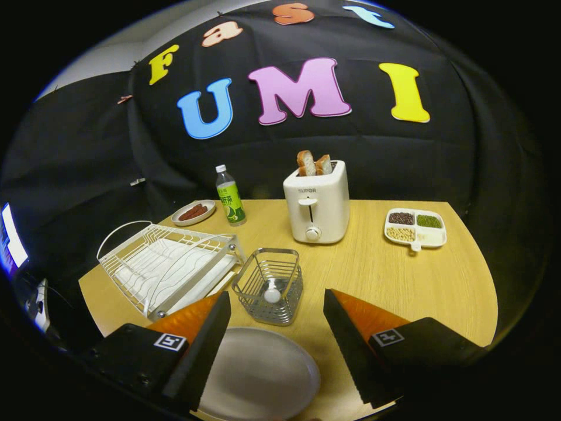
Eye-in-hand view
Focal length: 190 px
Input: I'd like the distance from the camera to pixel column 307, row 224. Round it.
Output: approx. 39 centimeters
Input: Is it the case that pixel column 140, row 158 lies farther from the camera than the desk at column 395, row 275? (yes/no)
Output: yes
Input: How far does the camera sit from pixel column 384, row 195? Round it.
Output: approx. 64 centimeters
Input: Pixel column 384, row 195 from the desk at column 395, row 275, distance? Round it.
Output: approx. 45 centimeters
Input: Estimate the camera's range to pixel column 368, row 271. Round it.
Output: approx. 30 centimeters
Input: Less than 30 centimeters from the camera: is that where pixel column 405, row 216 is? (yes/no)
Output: no
